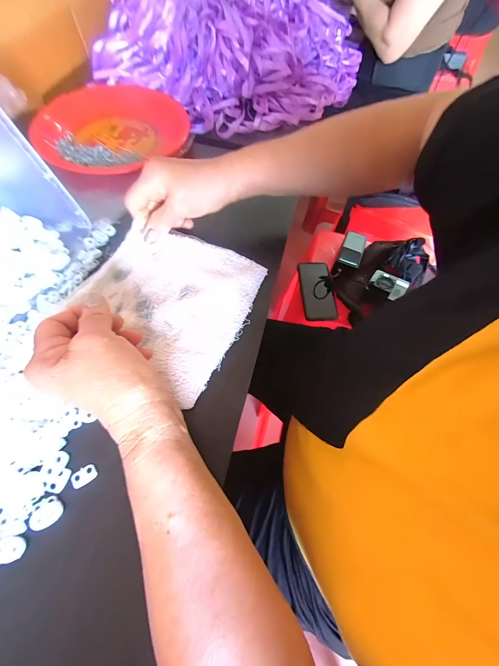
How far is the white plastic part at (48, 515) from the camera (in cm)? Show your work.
Endpoints: (29, 528), (60, 500)
Actual span ≈ 3.3 cm
Apparent span = √((60 − 29)² + (528 − 500)²) = 42 px
Focal length ≈ 270 px
Distance = focal length × actual span / apparent span = 270 × 3.3 / 42 = 21.2 cm
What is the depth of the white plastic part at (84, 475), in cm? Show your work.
Endpoints: (71, 485), (96, 468)
Actual span ≈ 2.6 cm
Apparent span = √((96 − 71)² + (485 − 468)²) = 30 px
Distance = focal length × actual span / apparent span = 270 × 2.6 / 30 = 23.4 cm
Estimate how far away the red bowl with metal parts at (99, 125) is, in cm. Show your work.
Endpoints: (28, 130), (190, 129)
Actual span ≈ 25.7 cm
Apparent span = √((190 − 28)² + (130 − 129)²) = 162 px
Distance = focal length × actual span / apparent span = 270 × 25.7 / 162 = 42.8 cm
